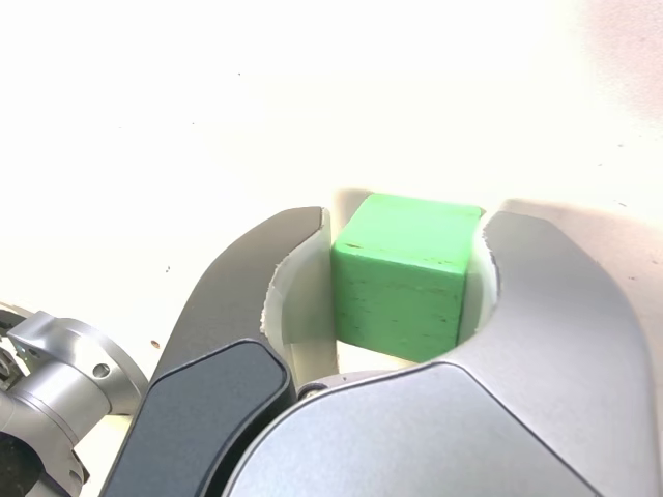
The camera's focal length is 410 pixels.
[request] Between point (151,171) and the green cube located at (407,278), which is at greater depth?
(1) point (151,171) (2) the green cube located at (407,278)
[reply] 1
[request] Estimate, in the real 3D scene, the distance from the green cube located at (407,278) to point (86,202).
(1) 9.3cm (2) 20.3cm
[reply] 2
[request] how far between point (202,452) and point (151,171)
(1) 16.7cm (2) 10.8cm
[reply] 1
[request] the camera and point (435,431) less than 3cm apart?
(1) No (2) Yes
[reply] 1
[request] If I'm looking through this camera, how far away is point (133,322)?
(1) 18.4cm (2) 28.5cm
[reply] 2
[request] How far is point (211,339) from where the picture was taken?
(1) 7.5cm (2) 3.7cm
[reply] 1
